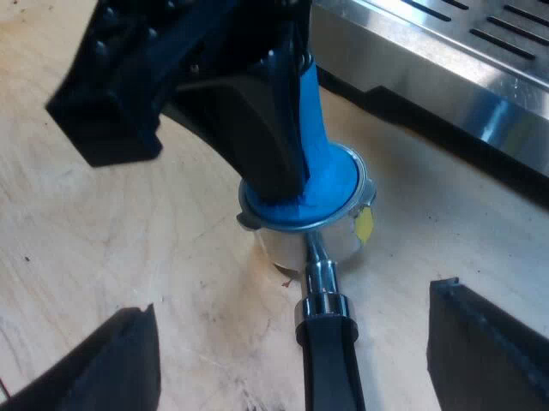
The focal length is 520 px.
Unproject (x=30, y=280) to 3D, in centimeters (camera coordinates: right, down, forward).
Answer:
(-12.4, 3.3, 26.1)

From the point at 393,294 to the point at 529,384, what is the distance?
0.168 meters

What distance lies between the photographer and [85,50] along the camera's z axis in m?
0.130

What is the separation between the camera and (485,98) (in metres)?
0.254

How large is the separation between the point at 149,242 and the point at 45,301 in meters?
0.055

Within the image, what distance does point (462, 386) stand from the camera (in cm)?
10.0

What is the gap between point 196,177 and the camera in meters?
0.297

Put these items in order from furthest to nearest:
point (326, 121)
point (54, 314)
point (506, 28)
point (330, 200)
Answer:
point (326, 121) → point (506, 28) → point (54, 314) → point (330, 200)

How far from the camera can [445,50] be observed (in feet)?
0.871

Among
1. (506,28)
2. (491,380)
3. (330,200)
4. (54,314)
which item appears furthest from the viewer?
(506,28)

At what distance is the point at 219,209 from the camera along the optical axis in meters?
0.282

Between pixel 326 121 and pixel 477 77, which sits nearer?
pixel 477 77

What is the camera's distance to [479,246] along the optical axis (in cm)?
25.6

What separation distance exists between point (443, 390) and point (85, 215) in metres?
0.227

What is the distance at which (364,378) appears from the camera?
21.9 centimetres

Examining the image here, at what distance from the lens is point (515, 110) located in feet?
0.803

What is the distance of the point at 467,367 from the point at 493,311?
12mm

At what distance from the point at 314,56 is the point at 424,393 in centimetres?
20.5

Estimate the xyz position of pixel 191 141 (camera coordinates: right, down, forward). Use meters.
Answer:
(-0.054, -0.044, 0.316)

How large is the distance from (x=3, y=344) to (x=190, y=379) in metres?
0.090

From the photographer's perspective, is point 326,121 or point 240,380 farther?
point 326,121

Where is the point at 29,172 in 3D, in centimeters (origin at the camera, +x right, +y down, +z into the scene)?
(-14.7, -2.5, 30.8)

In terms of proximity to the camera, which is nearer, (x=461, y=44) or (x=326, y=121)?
(x=461, y=44)
